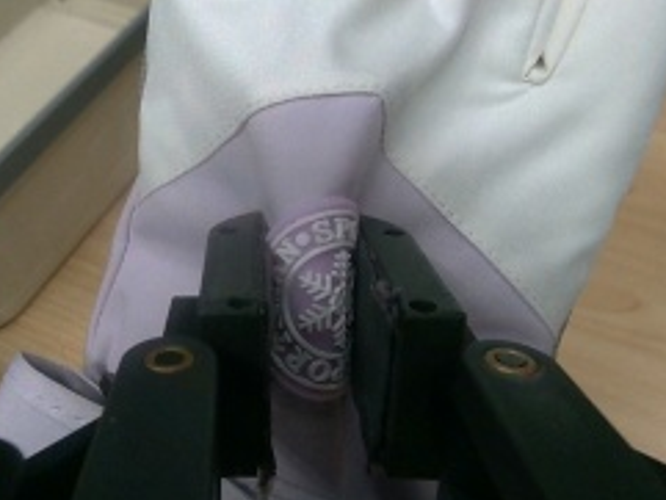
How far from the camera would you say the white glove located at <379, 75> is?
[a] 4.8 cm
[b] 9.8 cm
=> b
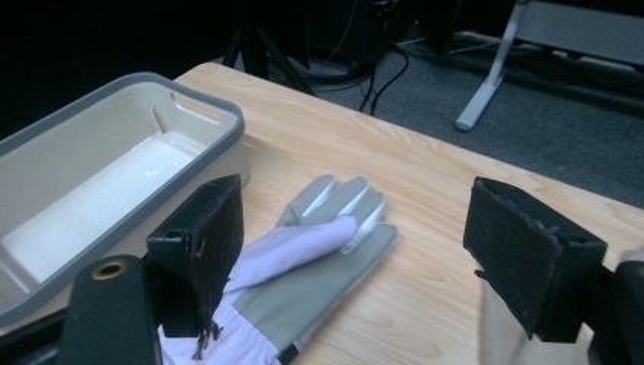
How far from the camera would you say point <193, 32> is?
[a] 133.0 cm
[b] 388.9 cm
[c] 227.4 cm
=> a
